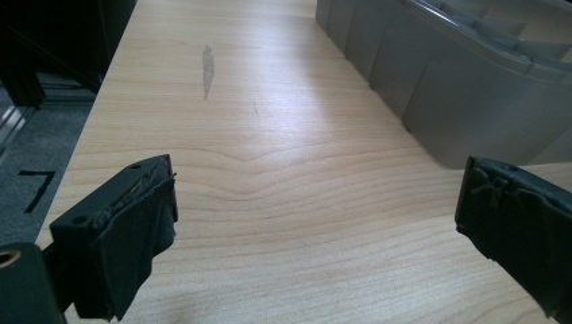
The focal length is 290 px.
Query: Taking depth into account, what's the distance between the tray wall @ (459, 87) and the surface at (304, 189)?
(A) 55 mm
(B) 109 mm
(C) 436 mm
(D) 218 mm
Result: (B) 109 mm
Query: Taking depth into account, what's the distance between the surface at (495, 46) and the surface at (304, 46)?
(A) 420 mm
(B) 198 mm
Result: (B) 198 mm
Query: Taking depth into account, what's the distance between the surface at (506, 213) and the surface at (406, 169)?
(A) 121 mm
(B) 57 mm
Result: (A) 121 mm
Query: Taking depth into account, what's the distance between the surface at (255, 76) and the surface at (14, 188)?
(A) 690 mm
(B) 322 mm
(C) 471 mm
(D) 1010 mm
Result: (D) 1010 mm
